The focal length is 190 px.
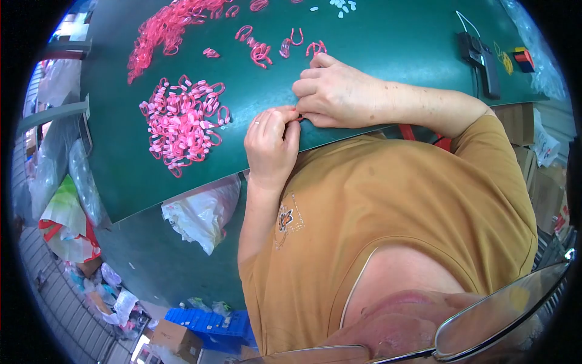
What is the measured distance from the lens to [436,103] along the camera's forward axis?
0.619 feet

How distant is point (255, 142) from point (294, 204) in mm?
103

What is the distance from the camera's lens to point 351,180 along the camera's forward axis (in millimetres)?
238

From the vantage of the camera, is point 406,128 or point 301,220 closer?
point 301,220

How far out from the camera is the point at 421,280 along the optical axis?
0.12m

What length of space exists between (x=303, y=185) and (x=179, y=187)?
0.911 feet

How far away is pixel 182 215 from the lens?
2.236ft

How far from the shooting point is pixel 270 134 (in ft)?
0.77

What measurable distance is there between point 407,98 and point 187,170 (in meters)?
0.41

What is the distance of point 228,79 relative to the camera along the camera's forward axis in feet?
0.94

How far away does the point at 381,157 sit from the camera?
0.753 ft

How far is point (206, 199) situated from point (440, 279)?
0.88 metres

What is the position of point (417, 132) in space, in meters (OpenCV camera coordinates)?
(0.618, -0.268, 0.800)

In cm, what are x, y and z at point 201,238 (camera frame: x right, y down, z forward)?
(-41.9, 23.3, 70.2)

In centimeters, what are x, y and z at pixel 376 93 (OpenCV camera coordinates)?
(9.7, -11.3, 19.7)

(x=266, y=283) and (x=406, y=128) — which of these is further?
(x=406, y=128)

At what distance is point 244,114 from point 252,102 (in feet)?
0.09

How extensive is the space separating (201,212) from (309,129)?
681mm

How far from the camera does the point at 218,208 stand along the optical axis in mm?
828

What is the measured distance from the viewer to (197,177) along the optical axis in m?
0.34
